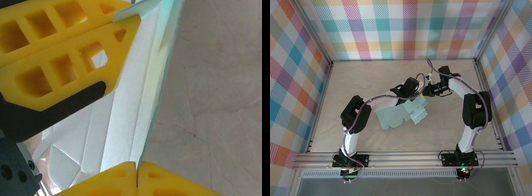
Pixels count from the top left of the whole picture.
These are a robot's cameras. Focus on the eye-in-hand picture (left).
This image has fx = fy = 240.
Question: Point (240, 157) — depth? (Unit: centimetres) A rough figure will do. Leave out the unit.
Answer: 17

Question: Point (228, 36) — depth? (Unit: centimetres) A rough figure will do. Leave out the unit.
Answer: 17

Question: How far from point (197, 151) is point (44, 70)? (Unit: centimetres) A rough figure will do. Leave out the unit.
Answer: 15

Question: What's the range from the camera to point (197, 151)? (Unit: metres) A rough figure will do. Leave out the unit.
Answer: 0.20

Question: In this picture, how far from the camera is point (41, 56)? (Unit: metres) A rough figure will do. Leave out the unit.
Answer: 0.08

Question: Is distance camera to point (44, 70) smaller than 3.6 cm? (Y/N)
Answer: N.

